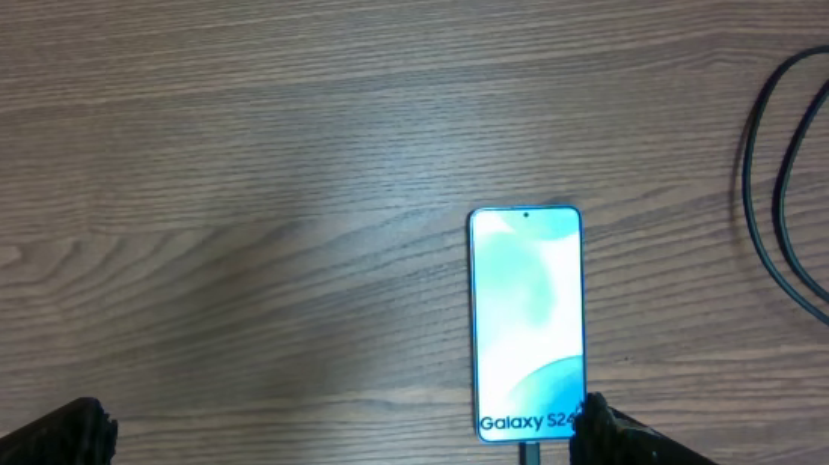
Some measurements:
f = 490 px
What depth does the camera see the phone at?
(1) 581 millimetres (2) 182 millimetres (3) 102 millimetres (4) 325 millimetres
4
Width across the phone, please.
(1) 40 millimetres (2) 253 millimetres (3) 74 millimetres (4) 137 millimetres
3
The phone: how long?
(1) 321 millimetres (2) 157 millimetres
2
